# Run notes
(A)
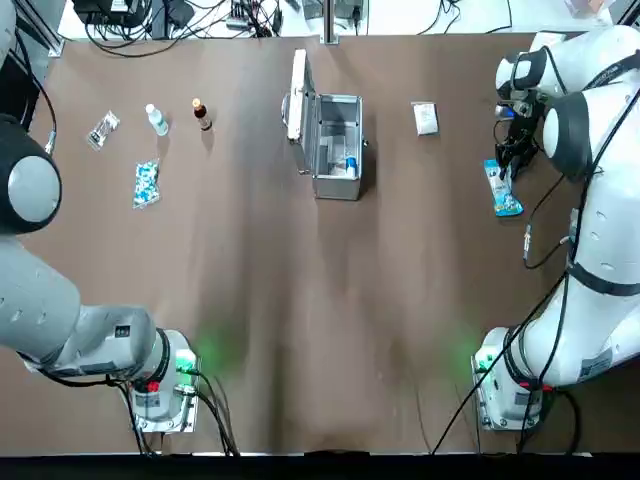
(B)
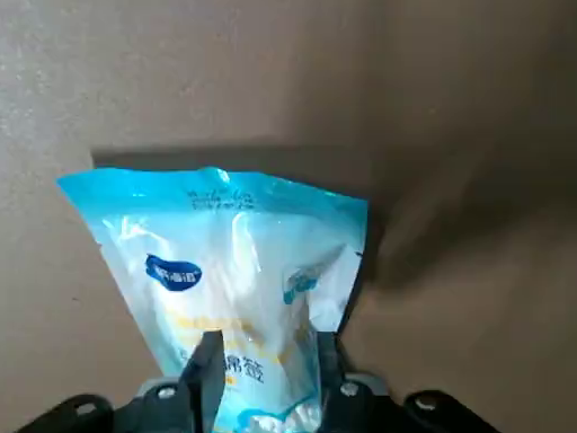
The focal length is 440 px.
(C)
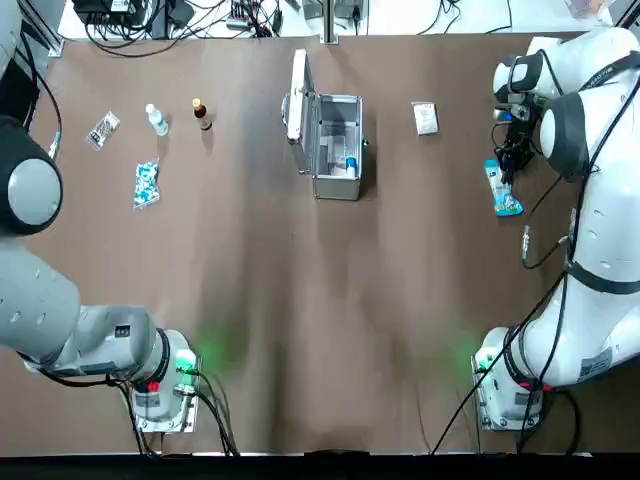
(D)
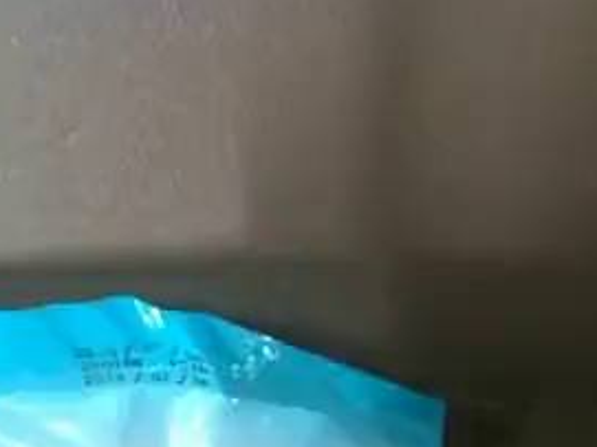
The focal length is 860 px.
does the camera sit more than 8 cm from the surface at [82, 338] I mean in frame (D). yes
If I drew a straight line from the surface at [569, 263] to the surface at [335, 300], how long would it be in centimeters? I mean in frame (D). 3.4
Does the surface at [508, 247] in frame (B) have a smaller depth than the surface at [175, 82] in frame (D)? no
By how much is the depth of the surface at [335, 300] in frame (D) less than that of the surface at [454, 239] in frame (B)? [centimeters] 2.7
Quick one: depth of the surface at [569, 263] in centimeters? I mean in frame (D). 12.4
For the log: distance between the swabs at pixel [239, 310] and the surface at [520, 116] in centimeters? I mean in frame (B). 11.3
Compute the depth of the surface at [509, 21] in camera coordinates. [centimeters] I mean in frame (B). 10.7
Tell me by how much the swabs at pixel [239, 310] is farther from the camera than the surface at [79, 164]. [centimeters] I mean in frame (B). 2.4
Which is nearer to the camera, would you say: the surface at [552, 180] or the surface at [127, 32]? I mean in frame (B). surface at [127, 32]
